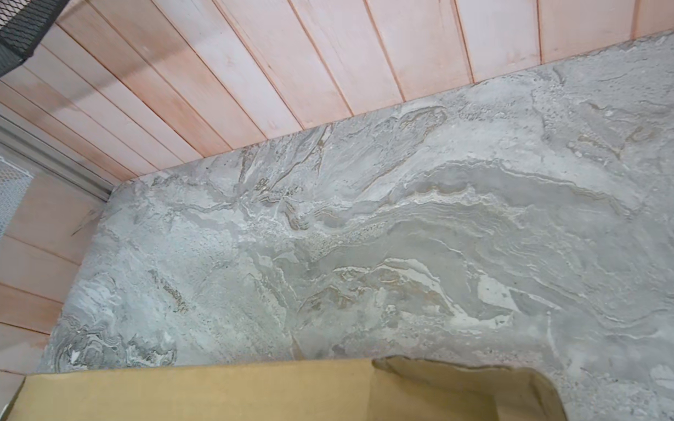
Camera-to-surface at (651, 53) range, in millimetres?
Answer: 317 mm
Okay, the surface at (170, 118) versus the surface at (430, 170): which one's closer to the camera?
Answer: The surface at (430, 170)
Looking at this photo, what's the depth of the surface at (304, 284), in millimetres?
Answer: 385 mm
